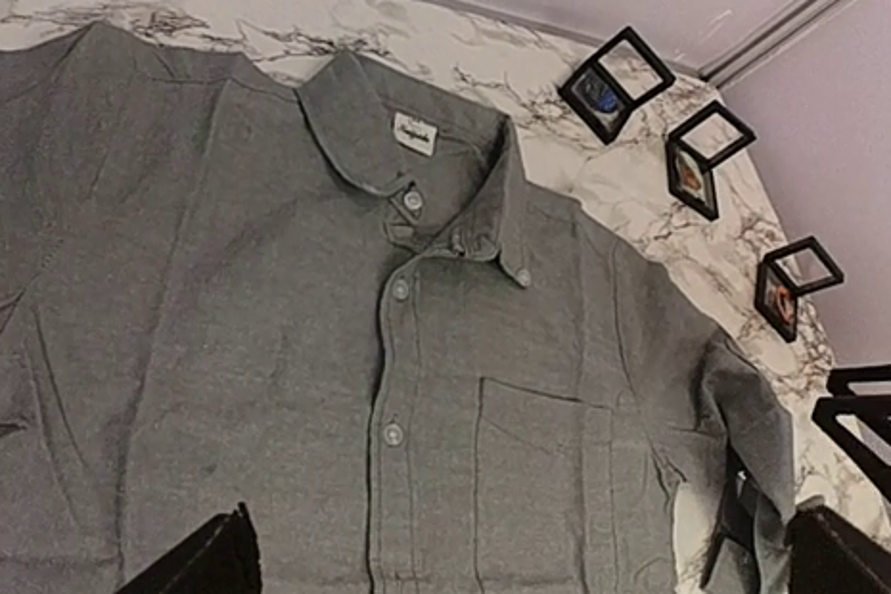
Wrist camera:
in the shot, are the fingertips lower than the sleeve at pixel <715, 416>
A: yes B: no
A
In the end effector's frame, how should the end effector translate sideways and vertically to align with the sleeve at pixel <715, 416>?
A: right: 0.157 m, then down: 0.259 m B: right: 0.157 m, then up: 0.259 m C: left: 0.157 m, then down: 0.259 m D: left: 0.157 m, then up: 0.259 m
A
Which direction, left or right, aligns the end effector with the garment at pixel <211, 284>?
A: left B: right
A
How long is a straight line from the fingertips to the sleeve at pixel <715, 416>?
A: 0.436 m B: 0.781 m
A
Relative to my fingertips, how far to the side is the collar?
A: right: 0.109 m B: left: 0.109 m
B
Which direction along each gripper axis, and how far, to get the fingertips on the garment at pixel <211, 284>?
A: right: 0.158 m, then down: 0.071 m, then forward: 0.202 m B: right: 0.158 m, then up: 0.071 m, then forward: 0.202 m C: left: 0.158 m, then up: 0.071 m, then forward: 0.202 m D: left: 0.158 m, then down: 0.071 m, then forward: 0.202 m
D
